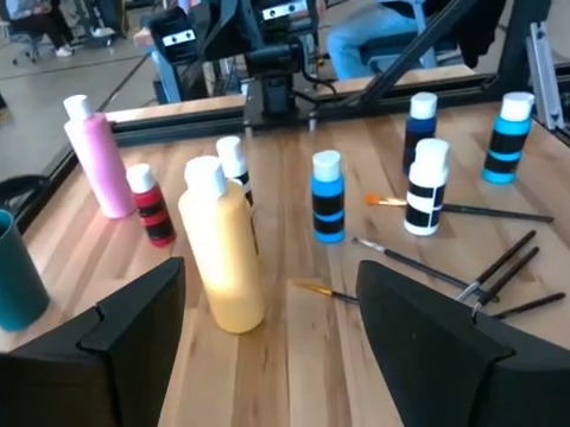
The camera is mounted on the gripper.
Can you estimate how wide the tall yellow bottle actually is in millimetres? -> 50 mm
